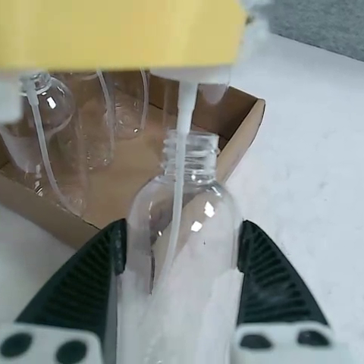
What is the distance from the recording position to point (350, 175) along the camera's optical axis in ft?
0.940

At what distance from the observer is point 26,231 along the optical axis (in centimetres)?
23.3

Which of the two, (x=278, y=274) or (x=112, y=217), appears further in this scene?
(x=112, y=217)

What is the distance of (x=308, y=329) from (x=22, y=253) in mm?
197

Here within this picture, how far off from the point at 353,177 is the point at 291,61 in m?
0.170

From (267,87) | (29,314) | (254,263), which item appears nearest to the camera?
(29,314)

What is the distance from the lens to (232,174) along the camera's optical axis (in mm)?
277

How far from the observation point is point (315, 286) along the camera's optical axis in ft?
0.733

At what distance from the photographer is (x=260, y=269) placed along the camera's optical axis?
103 mm

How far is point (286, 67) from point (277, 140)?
4.84 inches

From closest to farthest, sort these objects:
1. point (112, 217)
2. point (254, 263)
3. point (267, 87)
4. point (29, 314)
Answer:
point (29, 314) → point (254, 263) → point (112, 217) → point (267, 87)

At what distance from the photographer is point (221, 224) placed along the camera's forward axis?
0.124m

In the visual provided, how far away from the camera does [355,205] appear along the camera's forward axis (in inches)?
10.55

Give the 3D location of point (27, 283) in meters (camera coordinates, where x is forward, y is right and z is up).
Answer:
(0.210, -0.093, -0.062)

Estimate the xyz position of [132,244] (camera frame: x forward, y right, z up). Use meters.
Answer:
(0.128, -0.018, -0.023)

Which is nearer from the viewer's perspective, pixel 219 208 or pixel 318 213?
pixel 219 208

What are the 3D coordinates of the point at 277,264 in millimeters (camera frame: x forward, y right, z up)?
(103, 29, -25)

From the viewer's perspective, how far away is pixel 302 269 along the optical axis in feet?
0.755

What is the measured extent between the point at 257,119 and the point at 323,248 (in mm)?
104

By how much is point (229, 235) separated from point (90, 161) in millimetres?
177

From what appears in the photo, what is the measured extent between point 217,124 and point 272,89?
0.333 feet

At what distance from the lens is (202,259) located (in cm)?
12.5

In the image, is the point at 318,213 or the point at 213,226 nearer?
the point at 213,226
